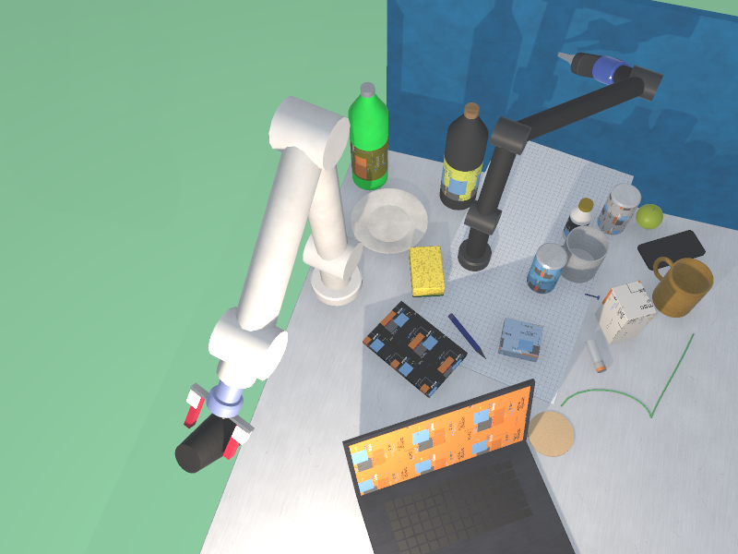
Q1. How far off is the point at <233, 399> from whoever took this picture? Answer in m.
A1. approx. 1.18m

Q2. the depth at the point at <452, 397>? Answer in m.
A2. approx. 1.47m

Q3. If you stretched a string from the bottle located at <579, 216> straight to the box located at <520, 340>, how long would it be? Answer in m.
A3. approx. 0.31m

